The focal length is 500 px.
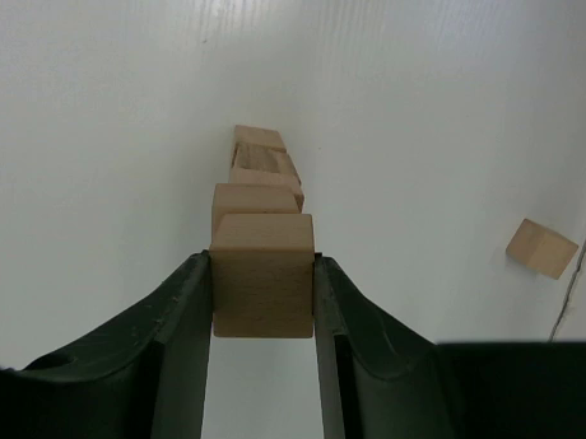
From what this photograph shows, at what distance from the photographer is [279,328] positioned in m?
0.15

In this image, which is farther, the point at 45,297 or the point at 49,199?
the point at 45,297

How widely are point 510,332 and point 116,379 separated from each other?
0.41 meters

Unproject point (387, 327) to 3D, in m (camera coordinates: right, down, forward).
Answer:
(0.017, 0.019, 0.090)

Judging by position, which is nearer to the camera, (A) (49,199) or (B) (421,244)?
(A) (49,199)

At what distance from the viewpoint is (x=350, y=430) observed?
3.02 inches

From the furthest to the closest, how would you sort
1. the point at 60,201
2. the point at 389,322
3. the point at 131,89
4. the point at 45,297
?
the point at 45,297, the point at 60,201, the point at 131,89, the point at 389,322

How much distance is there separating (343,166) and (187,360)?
0.849 feet

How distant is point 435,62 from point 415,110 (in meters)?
0.03

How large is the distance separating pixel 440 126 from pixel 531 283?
153 millimetres

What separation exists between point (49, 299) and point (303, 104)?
23.2 cm

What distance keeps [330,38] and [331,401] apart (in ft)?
0.87

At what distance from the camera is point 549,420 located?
0.104 feet

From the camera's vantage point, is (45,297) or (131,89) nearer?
(131,89)

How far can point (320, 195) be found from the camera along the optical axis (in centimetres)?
35.6

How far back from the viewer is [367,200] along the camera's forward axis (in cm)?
36.1

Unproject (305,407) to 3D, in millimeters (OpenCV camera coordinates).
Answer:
(10, 156, 418)

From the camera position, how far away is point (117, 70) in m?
0.31

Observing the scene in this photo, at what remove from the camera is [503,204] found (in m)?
0.37

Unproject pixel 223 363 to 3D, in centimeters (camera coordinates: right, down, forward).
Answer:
(-5.5, 11.3, 39.6)

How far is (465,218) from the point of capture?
1.223ft

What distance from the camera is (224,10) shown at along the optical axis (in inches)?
12.13

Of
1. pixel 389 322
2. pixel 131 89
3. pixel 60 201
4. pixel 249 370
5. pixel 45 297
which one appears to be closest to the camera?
pixel 389 322
